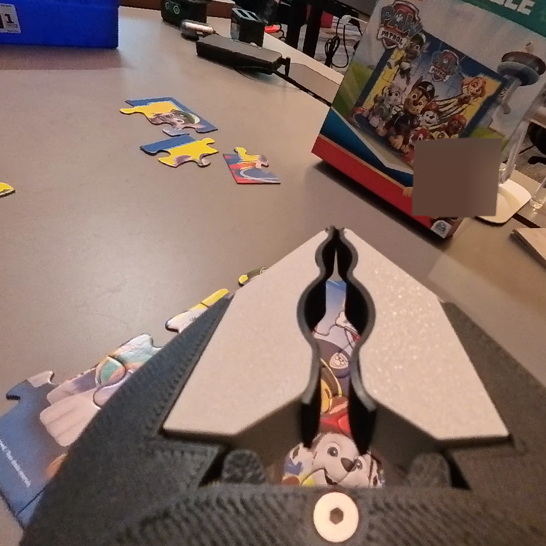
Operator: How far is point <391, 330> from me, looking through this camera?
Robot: It's 8.2 centimetres away.
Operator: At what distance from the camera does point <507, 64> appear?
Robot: Around 27.2 centimetres.
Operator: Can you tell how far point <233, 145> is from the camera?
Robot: It's 41.9 centimetres away.
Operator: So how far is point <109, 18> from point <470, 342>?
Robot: Just about 63.6 centimetres.
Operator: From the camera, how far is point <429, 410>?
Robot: Roughly 6.4 centimetres from the viewpoint.
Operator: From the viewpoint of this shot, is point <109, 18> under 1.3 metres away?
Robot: Yes.
